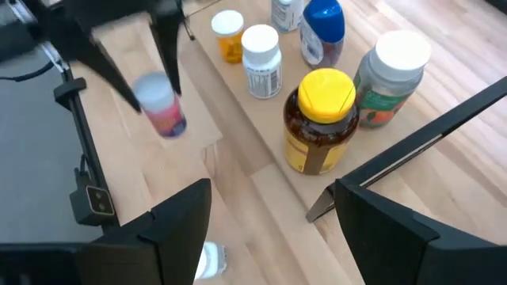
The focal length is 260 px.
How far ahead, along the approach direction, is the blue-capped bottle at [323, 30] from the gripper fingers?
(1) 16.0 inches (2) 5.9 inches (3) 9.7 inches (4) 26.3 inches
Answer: 3
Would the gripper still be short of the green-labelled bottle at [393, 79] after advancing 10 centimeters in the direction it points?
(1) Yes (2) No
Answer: 1
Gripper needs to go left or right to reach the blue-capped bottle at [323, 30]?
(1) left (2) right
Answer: 2
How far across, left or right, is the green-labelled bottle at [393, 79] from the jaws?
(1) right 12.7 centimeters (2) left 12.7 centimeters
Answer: 1
